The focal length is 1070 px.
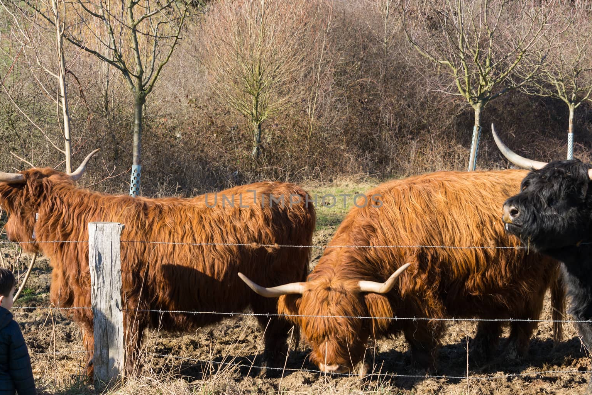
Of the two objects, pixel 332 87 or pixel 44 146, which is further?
pixel 332 87

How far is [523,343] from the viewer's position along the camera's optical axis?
9.33 metres

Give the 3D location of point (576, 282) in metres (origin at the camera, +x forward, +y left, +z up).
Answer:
(7.38, -1.94, -0.59)

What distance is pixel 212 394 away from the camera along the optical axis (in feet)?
23.2

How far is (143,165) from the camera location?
26270mm

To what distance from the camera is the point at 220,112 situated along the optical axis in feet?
98.5

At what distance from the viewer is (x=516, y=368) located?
905cm

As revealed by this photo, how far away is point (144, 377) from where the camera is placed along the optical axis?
285 inches

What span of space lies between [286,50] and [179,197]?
17957 millimetres

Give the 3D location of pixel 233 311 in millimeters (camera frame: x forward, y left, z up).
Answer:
(8817, 515, -941)

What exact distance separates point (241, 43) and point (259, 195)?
726 inches

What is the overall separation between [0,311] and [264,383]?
2.86m

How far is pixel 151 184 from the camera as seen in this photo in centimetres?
2524

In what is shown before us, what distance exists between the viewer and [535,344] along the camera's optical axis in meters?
10.1

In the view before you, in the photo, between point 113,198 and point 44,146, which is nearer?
point 113,198

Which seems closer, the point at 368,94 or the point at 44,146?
the point at 44,146

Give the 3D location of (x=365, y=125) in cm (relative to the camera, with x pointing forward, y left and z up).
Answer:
(3367, -220, 226)

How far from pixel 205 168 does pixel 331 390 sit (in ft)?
69.3

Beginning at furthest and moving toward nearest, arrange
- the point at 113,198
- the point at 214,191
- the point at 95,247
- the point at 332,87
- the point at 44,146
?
the point at 332,87, the point at 214,191, the point at 44,146, the point at 113,198, the point at 95,247

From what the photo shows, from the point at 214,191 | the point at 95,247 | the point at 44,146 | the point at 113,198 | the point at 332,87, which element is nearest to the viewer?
the point at 95,247

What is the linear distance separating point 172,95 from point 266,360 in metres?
22.0

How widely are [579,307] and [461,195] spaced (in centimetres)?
179

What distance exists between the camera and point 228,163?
2862 centimetres
